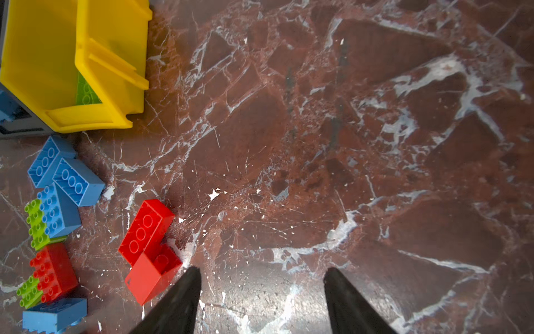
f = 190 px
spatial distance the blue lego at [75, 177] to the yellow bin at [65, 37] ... 17 cm
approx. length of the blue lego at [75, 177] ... 7 cm
